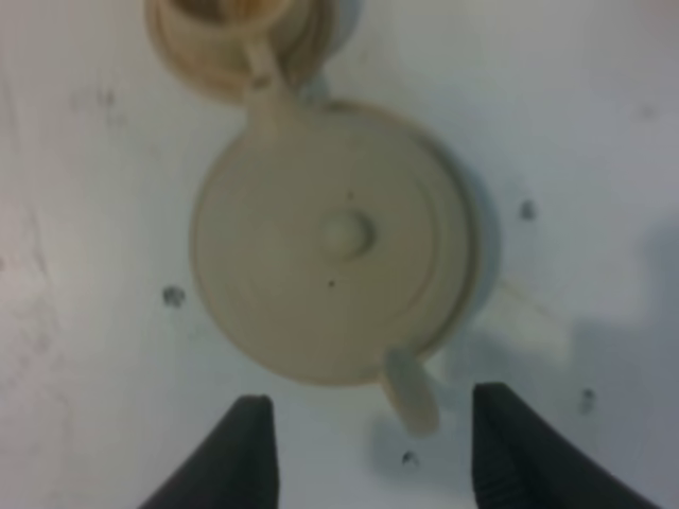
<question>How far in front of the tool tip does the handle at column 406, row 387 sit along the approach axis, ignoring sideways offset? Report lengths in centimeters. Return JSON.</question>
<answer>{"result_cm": 10.3}</answer>
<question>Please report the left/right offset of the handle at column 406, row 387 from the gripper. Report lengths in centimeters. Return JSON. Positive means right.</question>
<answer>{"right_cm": 2.5}</answer>
